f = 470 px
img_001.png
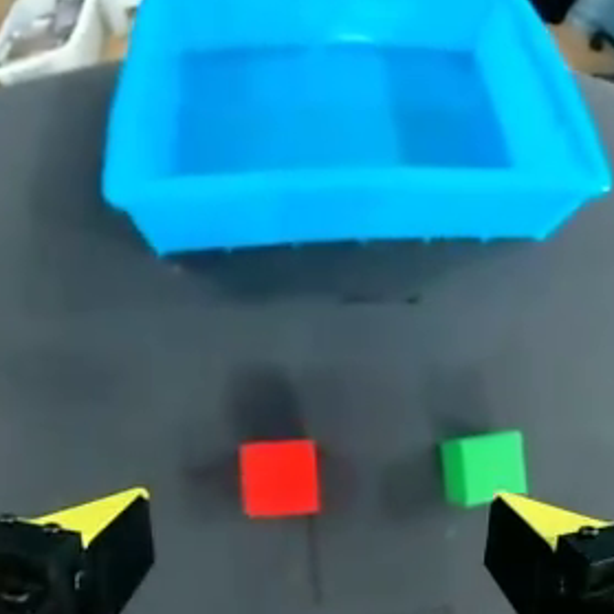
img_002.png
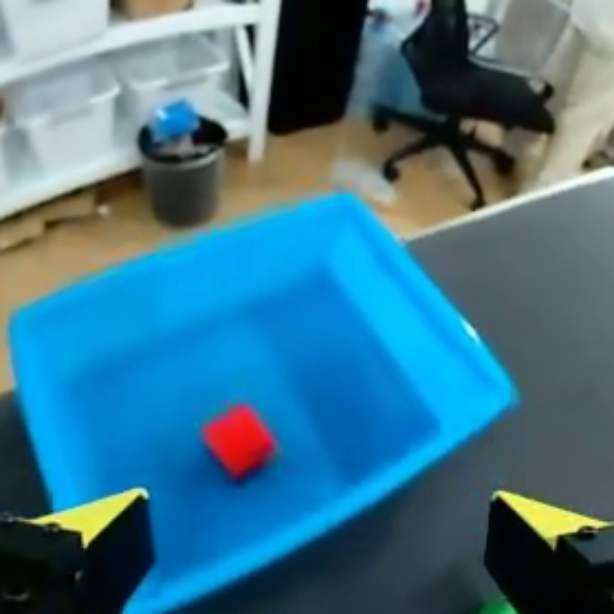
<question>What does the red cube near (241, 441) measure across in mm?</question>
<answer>33 millimeters.</answer>
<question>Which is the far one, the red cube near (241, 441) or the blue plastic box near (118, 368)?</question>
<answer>The blue plastic box.</answer>
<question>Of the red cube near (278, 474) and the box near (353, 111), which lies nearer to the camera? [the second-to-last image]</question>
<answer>The red cube.</answer>
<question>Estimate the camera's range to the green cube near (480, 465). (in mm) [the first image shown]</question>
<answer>190 millimeters.</answer>
